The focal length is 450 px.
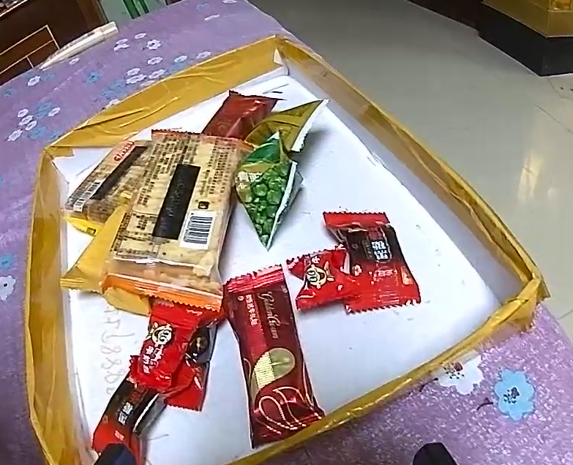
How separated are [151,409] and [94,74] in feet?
1.662

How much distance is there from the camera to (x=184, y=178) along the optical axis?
26.2 cm

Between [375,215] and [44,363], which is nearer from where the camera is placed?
[44,363]

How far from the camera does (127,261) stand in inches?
8.77

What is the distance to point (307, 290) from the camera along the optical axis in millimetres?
213

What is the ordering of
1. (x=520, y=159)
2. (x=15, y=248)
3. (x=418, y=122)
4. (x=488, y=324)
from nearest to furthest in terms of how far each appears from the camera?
(x=488, y=324)
(x=15, y=248)
(x=520, y=159)
(x=418, y=122)

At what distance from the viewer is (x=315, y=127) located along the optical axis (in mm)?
329

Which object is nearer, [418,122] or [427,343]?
[427,343]

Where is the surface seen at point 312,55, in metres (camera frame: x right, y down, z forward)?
(0.020, -0.138, 0.327)

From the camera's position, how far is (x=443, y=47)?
6.538 feet

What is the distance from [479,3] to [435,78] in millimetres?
853

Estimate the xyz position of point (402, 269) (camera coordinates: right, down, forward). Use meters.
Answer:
(0.057, 0.017, 0.217)

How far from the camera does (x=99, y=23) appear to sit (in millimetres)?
1159

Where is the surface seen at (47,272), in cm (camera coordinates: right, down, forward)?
(-15.6, 2.0, 26.4)

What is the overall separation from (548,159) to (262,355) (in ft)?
4.999

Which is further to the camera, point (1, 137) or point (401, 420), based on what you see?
point (1, 137)

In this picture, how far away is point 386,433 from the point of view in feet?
0.577

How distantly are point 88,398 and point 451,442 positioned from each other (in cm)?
19.0

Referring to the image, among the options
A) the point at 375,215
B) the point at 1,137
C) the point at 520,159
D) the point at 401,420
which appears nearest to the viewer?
the point at 401,420

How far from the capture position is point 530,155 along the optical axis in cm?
138.9

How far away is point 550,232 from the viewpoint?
116.4cm

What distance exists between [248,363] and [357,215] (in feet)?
0.342

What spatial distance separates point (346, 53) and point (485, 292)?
6.757 feet
